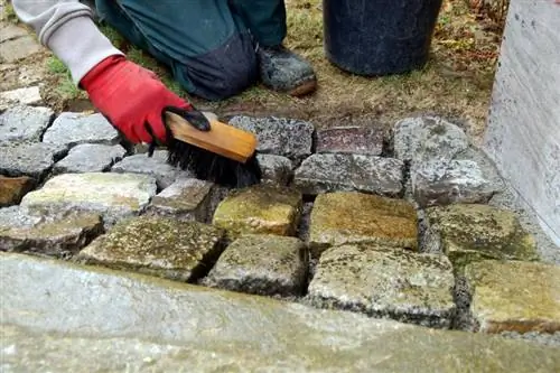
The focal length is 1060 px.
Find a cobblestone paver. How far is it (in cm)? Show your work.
Pixel: (262, 266)
Edge pixels: (208, 273), (307, 262)
Span in the image = sqrt((307 - 208)^2 + (273 - 262)^2) = 100 px
Actual span: about 12.9 cm
Distance from the camera = focal length * actual span / span in the image = 1060 * 12.9 / 100 = 136.7 cm
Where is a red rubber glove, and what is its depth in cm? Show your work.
Pixel: (131, 99)
Edge pixels: (92, 68), (167, 130)
Span in the image = sqrt((167 - 92)^2 + (130 - 68)^2) = 97 px
Actual span: about 14.2 cm
Distance from the camera = focal length * actual span / span in the image = 1060 * 14.2 / 97 = 155.2 cm
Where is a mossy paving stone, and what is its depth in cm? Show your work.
Pixel: (157, 248)
Edge pixels: (76, 255), (222, 246)
Span in the image = sqrt((222 - 76)^2 + (255 - 246)^2) = 146 px
Actual span: about 19.5 cm
Distance from the camera = focal length * actual span / span in the image = 1060 * 19.5 / 146 = 141.6 cm
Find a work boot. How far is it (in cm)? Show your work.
Pixel: (286, 71)
Edge pixels: (258, 54), (314, 89)
Span in the image = sqrt((314 - 258)^2 + (89 - 54)^2) = 66 px
Actual span: about 12.1 cm
Distance from the camera = focal length * actual span / span in the image = 1060 * 12.1 / 66 = 194.3 cm
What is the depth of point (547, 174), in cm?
149.0
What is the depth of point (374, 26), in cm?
196.1
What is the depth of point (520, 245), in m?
1.448
